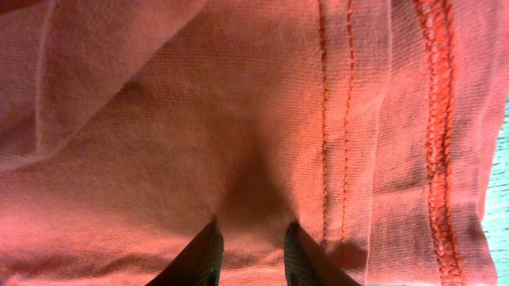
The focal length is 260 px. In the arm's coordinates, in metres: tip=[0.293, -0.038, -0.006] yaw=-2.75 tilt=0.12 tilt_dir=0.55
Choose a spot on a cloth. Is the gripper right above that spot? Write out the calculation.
Cloth: pixel (260, 114)
Spot straight below the gripper: (251, 236)
Gap right in the image ≈ 0.002 m
Gap up in the image ≈ 0.046 m
Image right, in the arm's axes = (cos(yaw), sin(yaw)) = (cos(-2.75), sin(-2.75)) = (-0.924, -0.382)
Image up, in the arm's axes = (-sin(yaw), cos(yaw)) = (0.382, -0.924)
Move = gap right * image right + gap up * image up = 0.002 * (-0.924, -0.382) + 0.046 * (0.382, -0.924) = (0.016, -0.043) m
New position = tip + move = (0.293, -0.038) + (0.016, -0.043) = (0.309, -0.081) m
Length of the move = sqrt(0.016^2 + (-0.043)^2) = 0.046 m
Lined up (within 0.02 m)? 0.046 >= 0.02, so no
